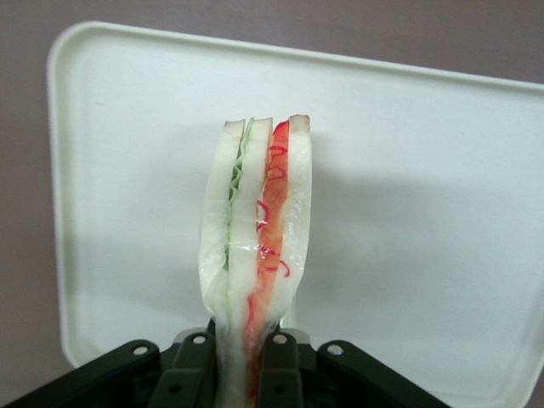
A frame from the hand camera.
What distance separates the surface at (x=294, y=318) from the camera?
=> 26.1 centimetres
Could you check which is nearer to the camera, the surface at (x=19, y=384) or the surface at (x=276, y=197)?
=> the surface at (x=276, y=197)
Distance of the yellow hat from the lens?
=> no yellow hat in view
